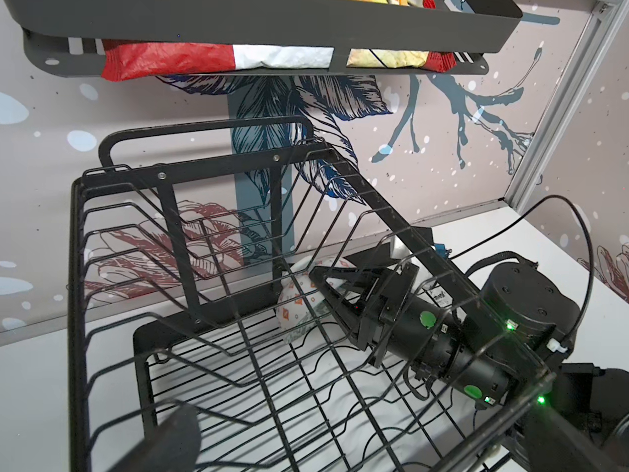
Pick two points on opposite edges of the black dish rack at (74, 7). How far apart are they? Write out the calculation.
True size ≈ 39.9 cm
Opposite edges: (6, 6), (517, 6)
Size in pixels = 517 - 6 = 511 px
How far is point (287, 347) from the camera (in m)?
0.418
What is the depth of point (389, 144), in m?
0.577
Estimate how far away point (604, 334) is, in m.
0.548
